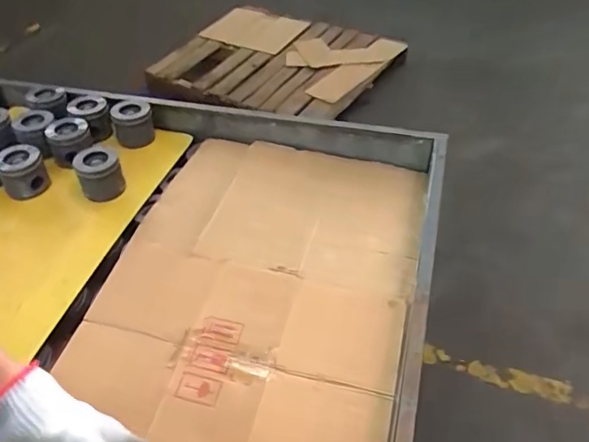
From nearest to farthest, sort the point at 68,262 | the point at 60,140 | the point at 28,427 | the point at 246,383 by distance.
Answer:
1. the point at 28,427
2. the point at 246,383
3. the point at 68,262
4. the point at 60,140

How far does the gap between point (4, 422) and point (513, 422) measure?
127.0cm

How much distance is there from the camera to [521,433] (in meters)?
1.291

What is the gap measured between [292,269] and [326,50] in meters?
1.730

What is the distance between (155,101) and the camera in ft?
3.659

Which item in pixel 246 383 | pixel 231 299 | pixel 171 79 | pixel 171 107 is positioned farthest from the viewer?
pixel 171 79

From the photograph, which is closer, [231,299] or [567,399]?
[231,299]

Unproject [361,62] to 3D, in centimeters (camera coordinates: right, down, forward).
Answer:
(29.6, -69.8, 225.2)

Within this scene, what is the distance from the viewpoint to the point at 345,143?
1056 millimetres

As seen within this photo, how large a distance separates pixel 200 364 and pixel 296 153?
0.515 meters

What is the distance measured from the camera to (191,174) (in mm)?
1064

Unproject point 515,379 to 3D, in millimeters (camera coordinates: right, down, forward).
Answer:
(582, 419, 1363)

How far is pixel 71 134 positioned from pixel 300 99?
1.353m

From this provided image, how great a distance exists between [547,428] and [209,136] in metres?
1.090

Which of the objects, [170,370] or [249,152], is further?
[249,152]

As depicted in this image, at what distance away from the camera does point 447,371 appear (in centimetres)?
139.3

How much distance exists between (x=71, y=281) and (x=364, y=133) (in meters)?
0.620

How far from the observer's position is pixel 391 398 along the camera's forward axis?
69.4cm

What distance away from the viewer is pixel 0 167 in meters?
0.939

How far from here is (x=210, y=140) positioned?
1.095m

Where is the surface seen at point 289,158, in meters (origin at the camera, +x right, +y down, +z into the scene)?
(-0.011, -0.134, 1.080)

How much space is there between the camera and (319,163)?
3.545 feet

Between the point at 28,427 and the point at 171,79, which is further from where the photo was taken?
the point at 171,79
